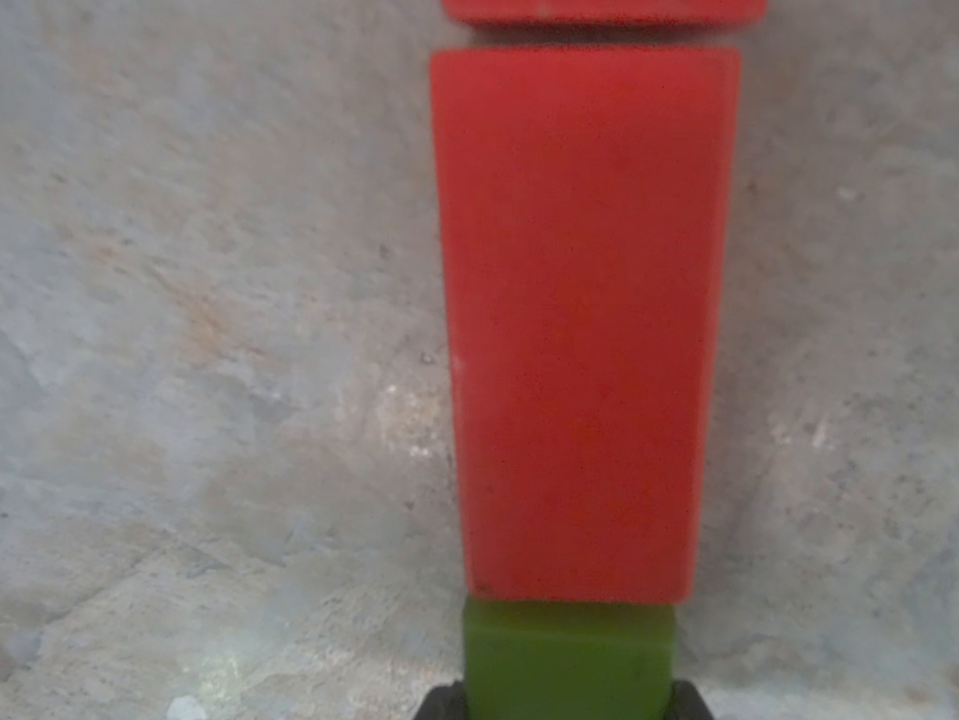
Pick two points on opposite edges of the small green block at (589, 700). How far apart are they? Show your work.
True span ~ 2.9 cm
Edges: (466, 696), (667, 704)
Span in the image = sqrt((667 - 466)**2 + (704 - 696)**2) = 201 px
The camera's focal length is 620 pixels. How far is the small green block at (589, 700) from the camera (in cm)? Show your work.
Depth = focal length * true span / span in the image = 620 * 2.9 / 201 = 8.9 cm
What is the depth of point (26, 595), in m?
0.110
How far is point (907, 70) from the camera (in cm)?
7.0
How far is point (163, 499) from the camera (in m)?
0.100
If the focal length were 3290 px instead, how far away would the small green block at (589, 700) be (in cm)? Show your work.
Depth = focal length * true span / span in the image = 3290 * 2.9 / 201 = 47.5 cm
